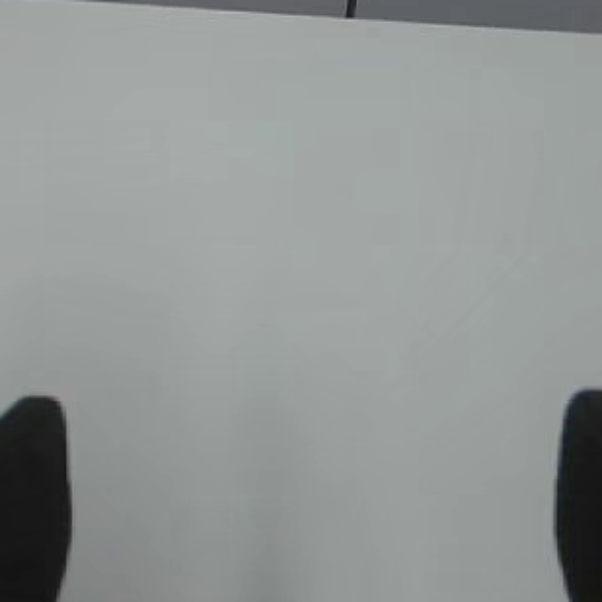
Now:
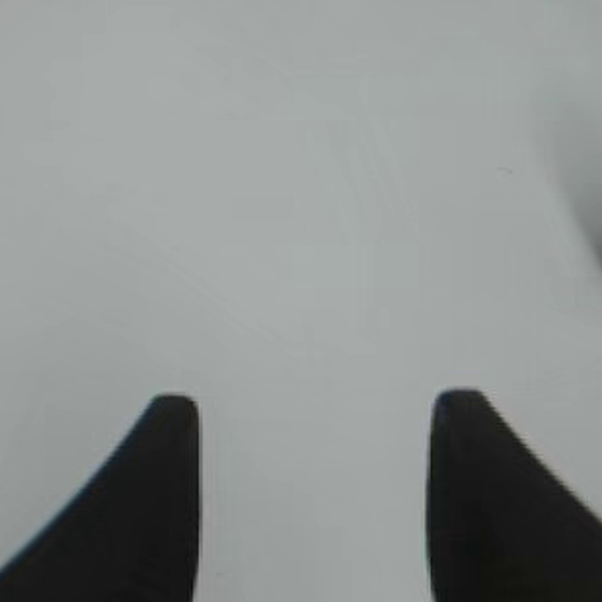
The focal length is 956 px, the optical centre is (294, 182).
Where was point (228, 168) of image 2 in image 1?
[268, 379]
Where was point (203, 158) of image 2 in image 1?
[235, 357]
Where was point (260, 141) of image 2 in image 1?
[317, 339]
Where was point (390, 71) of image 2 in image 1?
[505, 251]
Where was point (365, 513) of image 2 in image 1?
out of view
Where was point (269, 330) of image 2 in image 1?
out of view
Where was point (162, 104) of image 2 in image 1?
[190, 259]
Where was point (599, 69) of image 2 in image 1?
out of view
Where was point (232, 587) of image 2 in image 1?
out of view
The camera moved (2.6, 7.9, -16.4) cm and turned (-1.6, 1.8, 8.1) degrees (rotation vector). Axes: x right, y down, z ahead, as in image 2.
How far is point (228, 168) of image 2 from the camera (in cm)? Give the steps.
Match in image 1: (268, 379)
Lens distortion: small
With the camera's turn undone = (268, 379) rotated by (1.6, -1.8, -8.1) degrees = (264, 355)
Parallax in y = 355 - 168 = 187 px
Pixels from centre = 355 - 182 = 173 px
Depth = (focal length * move down - pixels from centre * move ahead) / parallax = (956 * 7.9 - 173 * (-16.4)) / 187 = (7552.4 - (-2837.2)) / 187 = 10389.6 / 187 = 55.6 cm
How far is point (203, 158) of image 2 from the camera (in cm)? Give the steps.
Match in image 1: (235, 357)
Lens distortion: small
With the camera's turn undone = (235, 357) rotated by (1.6, -1.8, -8.1) degrees = (229, 339)
Parallax in y = 339 - 158 = 181 px
Pixels from centre = 339 - 182 = 157 px
Depth = (focal length * move down - pixels from centre * move ahead) / parallax = (956 * 7.9 - 157 * (-16.4)) / 181 = (7552.4 - (-2574.8)) / 181 = 10127.2 / 181 = 56.0 cm
